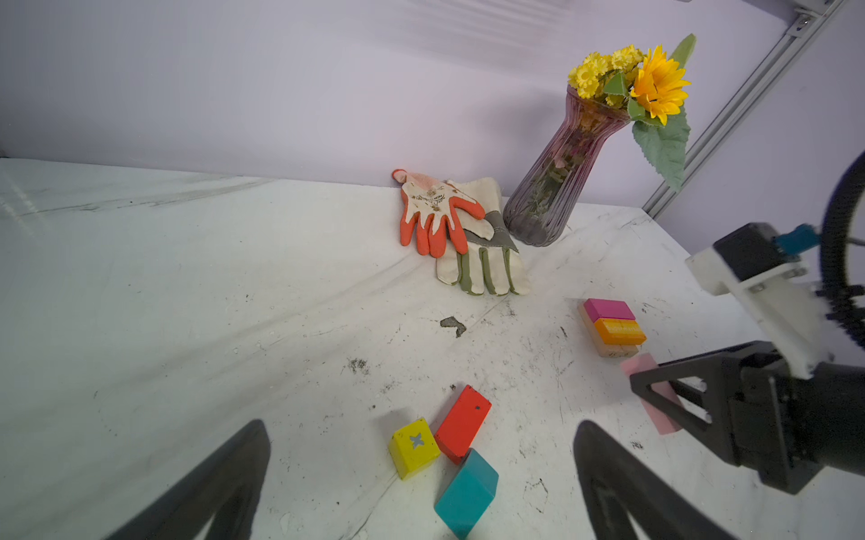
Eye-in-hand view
Would you say the red wooden bar is left or right of the gripper?

Right.

What forward advance puts the fingertips level with the red wooden bar?

Around 12.8 centimetres.

